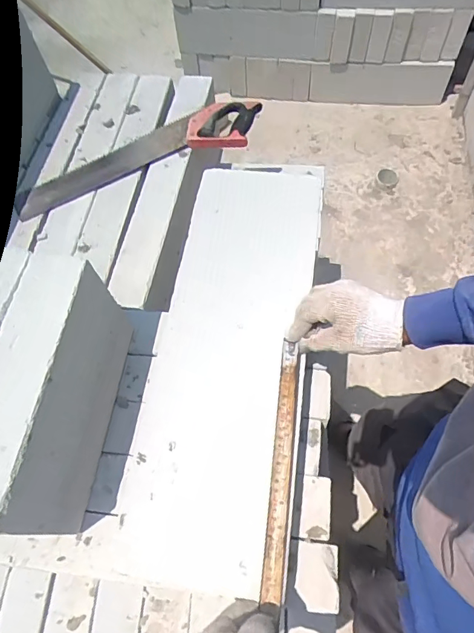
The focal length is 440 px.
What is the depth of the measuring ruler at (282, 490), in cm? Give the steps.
Endpoints: (294, 344), (270, 604)
Actual span ≈ 30.6 cm
Span in the image = √((294 - 270)² + (604 - 344)²) = 261 px
Depth = focal length × actual span / span in the image = 440 × 30.6 / 261 = 51.6 cm
